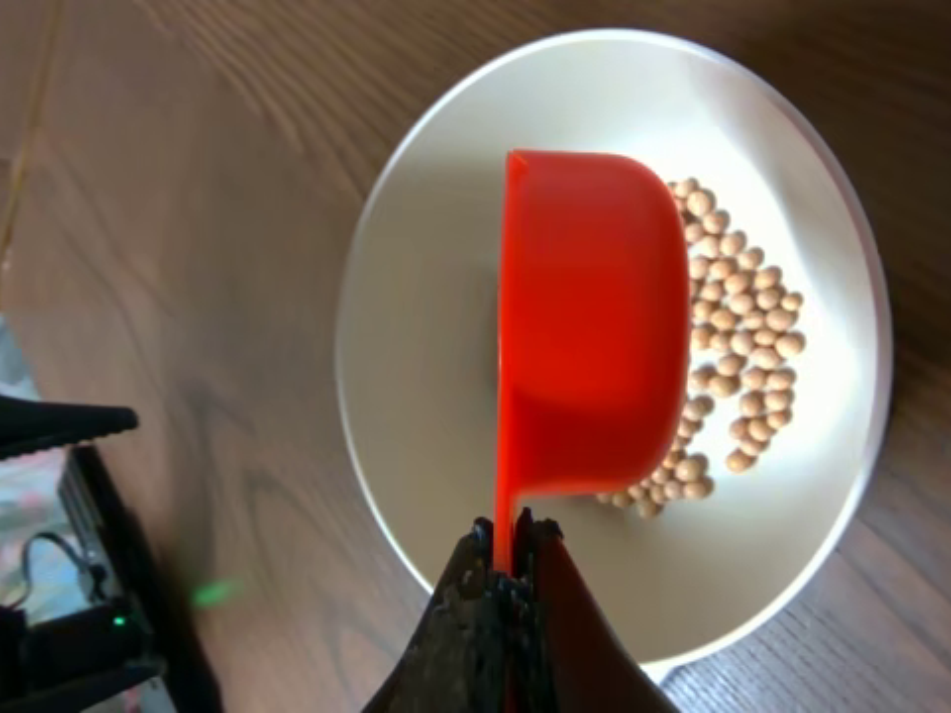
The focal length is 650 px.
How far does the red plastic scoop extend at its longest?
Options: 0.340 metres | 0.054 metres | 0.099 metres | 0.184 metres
0.054 metres
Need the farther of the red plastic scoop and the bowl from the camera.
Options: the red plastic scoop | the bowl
the bowl
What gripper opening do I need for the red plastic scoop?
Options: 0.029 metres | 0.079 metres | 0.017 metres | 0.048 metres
0.029 metres
